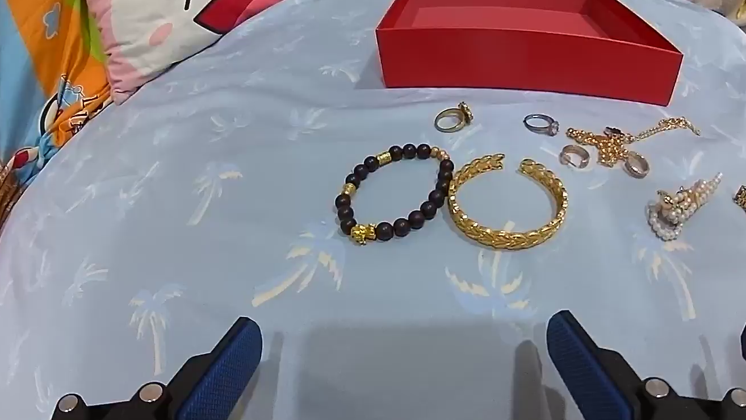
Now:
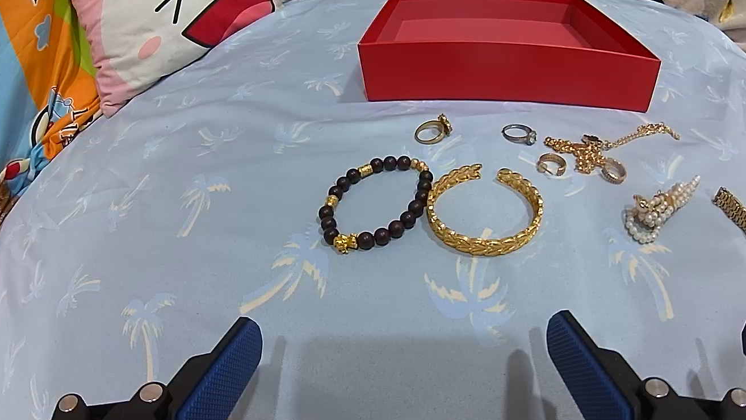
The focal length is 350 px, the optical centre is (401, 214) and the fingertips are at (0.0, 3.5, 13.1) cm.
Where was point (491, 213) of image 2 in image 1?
[514, 205]
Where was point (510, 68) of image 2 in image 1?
[532, 56]
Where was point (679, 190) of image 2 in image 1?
[702, 187]
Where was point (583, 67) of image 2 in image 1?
[603, 58]
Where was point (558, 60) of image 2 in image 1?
[578, 50]
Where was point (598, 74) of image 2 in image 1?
[618, 65]
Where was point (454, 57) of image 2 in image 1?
[472, 45]
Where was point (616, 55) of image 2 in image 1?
[637, 47]
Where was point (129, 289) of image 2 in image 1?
[138, 279]
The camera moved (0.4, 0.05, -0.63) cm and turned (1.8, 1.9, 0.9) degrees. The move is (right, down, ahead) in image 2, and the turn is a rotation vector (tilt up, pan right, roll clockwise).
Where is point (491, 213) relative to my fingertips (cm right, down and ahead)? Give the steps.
Same point in image 1: (514, 205)
Lens distortion: too large to triangulate
Estimated depth ≈ 17.5 cm
Right of the camera = (x − centre x) × depth ÷ focal length = (491 − 401) × 17.5 ÷ 350 = 4.5 cm
Down from the camera = (y − centre y) × depth ÷ focal length = (213 − 214) × 17.5 ÷ 350 = -0.1 cm
Offset = (right, down, depth) − fingertips = (4.5, -0.1, 17.5) − (0.0, 3.5, 13.1) = (4.5, -3.6, 4.4) cm
Between the fingers? no
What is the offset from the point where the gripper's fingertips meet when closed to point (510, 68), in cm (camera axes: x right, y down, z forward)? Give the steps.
Same point in image 1: (532, 56)
Lens distortion: too large to triangulate
Estimated depth ≈ 23.0 cm
Right of the camera ≈ 8.0 cm
Down from the camera ≈ -10.6 cm
Offset = (right, down, depth) − fingertips = (8.0, -10.6, 23.0) − (0.0, 3.5, 13.1) = (8.0, -14.1, 9.9) cm
Between the fingers? no
